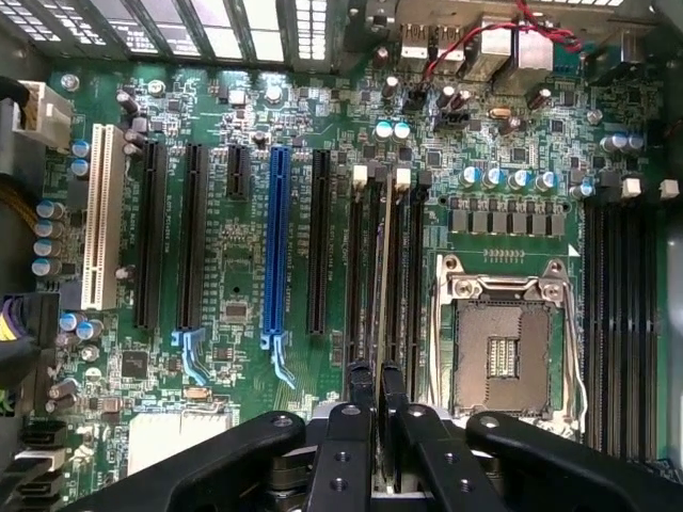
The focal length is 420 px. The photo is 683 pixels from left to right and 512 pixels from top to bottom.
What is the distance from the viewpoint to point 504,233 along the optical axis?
21.2cm

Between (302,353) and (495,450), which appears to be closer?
(495,450)

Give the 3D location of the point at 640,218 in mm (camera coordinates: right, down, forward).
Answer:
(157, -22, 217)

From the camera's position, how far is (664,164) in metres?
0.22

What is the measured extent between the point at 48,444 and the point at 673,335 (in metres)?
0.31

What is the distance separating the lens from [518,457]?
0.307 ft

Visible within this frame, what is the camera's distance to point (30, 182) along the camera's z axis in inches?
7.83

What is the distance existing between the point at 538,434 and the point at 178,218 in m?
0.18

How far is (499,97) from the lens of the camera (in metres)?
0.22

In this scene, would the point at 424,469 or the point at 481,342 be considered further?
the point at 481,342

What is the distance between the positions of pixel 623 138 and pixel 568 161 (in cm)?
2.8

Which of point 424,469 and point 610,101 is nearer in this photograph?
point 424,469

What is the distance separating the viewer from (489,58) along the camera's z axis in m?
0.20

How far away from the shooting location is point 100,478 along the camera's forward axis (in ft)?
0.65

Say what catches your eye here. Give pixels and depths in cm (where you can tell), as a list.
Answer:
- ram [379, 278]
- square silver socket [502, 351]: 21.2 cm

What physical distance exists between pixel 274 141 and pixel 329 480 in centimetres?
17.0

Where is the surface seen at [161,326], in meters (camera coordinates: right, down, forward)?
(-0.087, 0.032, 0.203)

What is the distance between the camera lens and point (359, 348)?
0.677 ft
